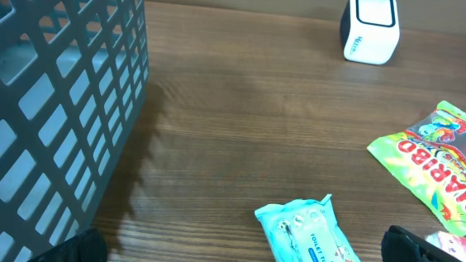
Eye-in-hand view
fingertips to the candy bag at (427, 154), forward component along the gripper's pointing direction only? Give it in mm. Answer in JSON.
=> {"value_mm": 232}
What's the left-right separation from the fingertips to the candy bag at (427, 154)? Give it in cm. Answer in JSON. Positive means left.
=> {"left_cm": -23.3}
